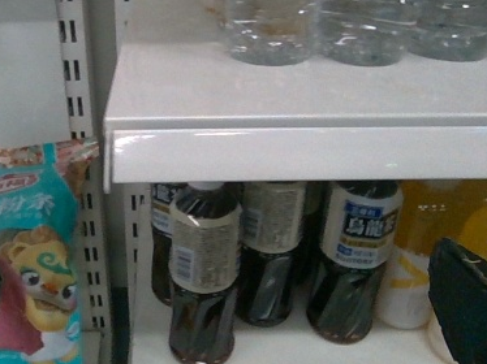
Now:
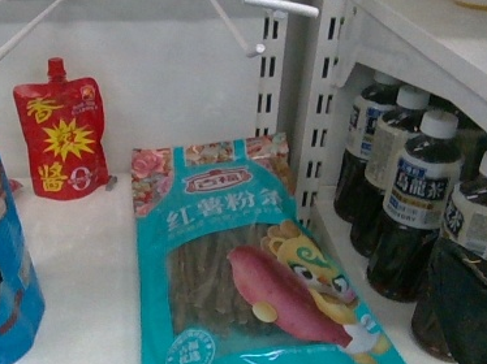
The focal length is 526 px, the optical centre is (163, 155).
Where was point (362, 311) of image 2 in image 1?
[75, 318]
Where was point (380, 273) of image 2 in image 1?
[158, 279]
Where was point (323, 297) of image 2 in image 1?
[36, 303]
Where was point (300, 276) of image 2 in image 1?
[24, 282]
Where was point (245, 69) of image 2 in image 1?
[47, 72]
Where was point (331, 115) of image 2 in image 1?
hidden
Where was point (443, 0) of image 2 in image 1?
[197, 4]
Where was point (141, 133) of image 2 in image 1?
out of view
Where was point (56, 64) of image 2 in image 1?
out of view
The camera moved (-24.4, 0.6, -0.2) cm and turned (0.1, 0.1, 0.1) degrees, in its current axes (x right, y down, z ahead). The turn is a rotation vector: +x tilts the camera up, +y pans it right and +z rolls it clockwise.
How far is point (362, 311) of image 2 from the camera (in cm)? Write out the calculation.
Same point in image 1: (75, 318)
Lens distortion: small
Without the rotation = (75, 318) rotated by (-0.1, -0.1, -0.1) degrees = (74, 319)
Disparity in x = 74 - 362 = -288 px
Pixels from centre = 74 - 163 = -89 px
Depth = (focal length × move right - pixels from centre × move ahead) / disparity = (526 × (-24.4) - (-89) × (-0.2)) / (-288) = (-12834.4 - 17.8) / (-288) = -12852.2 / (-288) = 44.6 cm
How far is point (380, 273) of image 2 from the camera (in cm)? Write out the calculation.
Same point in image 1: (158, 279)
Lens distortion: small
Without the rotation = (158, 279) rotated by (-0.1, -0.1, -0.1) degrees = (157, 280)
Disparity in x = 157 - 380 = -223 px
Pixels from centre = 157 - 163 = -6 px
Depth = (focal length × move right - pixels from centre × move ahead) / disparity = (526 × (-24.4) - (-6) × (-0.2)) / (-223) = (-12834.4 - 1.2) / (-223) = -12835.6 / (-223) = 57.6 cm
